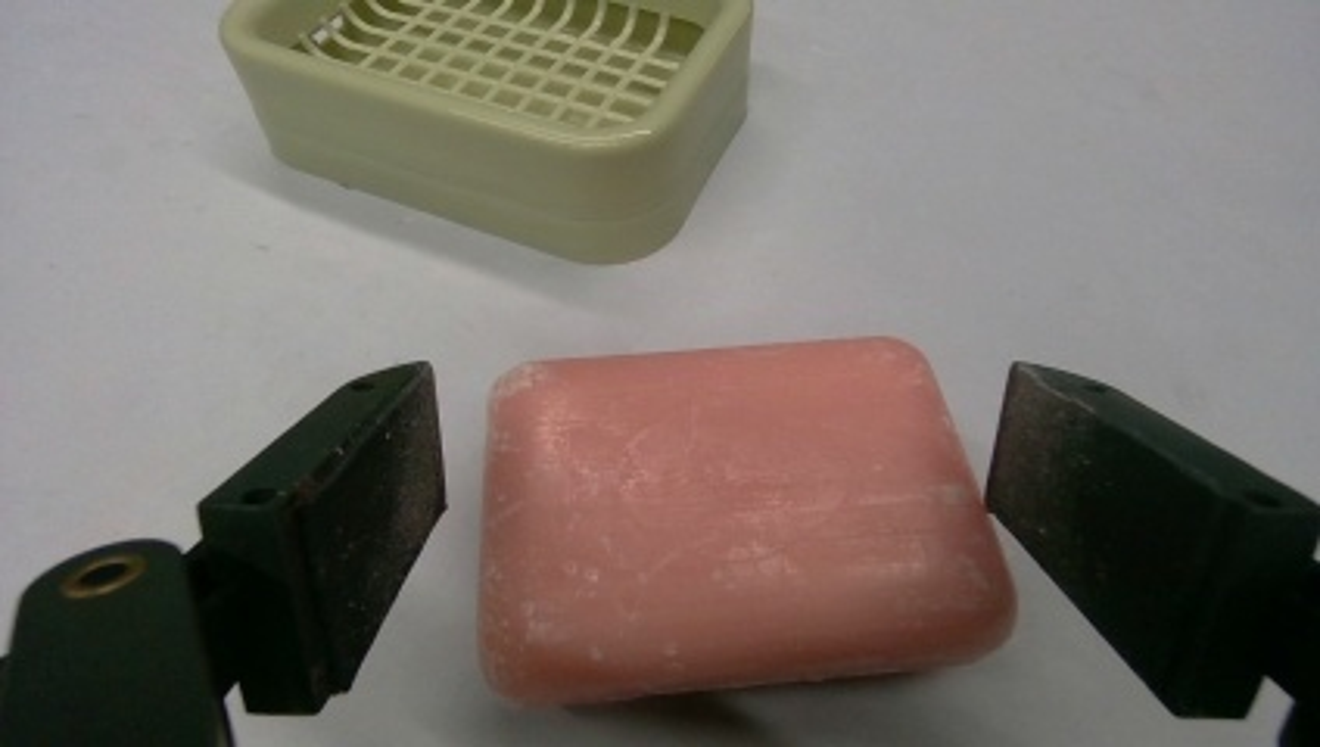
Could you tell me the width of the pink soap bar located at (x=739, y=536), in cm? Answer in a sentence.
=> My estimate is 4.6 cm.
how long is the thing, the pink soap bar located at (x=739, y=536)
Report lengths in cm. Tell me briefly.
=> Around 6.6 cm, longest side.
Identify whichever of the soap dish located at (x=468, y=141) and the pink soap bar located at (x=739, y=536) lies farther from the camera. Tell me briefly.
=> the soap dish
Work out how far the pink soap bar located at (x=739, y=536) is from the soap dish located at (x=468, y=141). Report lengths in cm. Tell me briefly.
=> 10.5 cm or so.
